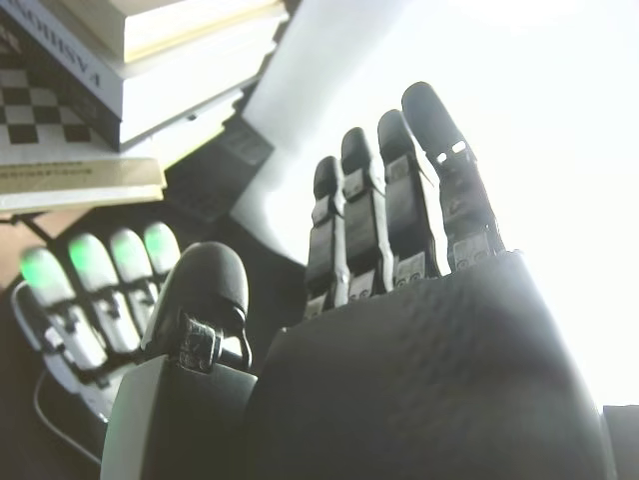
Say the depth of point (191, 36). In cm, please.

22.7 cm

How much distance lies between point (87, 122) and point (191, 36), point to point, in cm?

10.3 cm

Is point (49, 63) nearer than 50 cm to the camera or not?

Yes

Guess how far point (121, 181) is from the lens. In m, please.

0.257 m

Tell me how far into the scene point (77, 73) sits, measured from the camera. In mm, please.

213 mm

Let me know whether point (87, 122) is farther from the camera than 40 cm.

No

